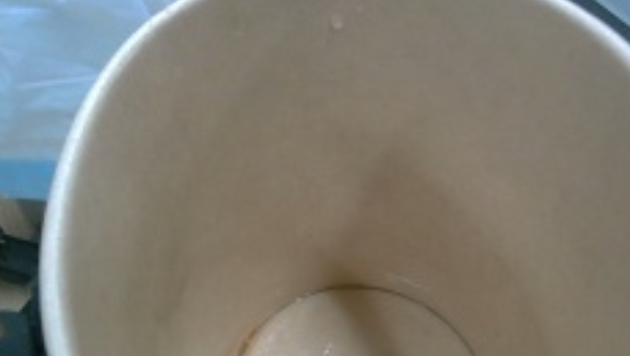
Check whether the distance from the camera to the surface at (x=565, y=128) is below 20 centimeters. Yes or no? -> yes
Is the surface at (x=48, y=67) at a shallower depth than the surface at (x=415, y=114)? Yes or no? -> no
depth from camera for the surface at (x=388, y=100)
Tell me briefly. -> Approximately 10.9 centimeters.
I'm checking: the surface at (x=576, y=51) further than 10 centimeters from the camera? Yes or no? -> no
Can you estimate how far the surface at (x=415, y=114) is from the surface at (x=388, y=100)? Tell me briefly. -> approx 0.6 centimeters
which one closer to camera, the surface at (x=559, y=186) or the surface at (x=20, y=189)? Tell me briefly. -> Should be the surface at (x=559, y=186).
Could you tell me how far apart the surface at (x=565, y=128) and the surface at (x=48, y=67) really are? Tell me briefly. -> That's roughly 21.3 centimeters.
